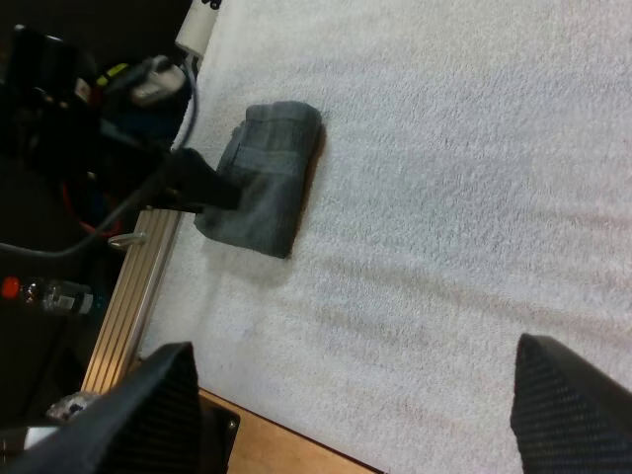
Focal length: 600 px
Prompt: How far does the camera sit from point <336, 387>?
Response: 50.5 cm

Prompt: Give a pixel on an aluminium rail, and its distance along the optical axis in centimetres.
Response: <133, 297>, 74.0 cm

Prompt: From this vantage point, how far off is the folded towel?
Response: 59.5 cm

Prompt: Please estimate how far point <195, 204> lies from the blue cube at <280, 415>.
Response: Not in the image

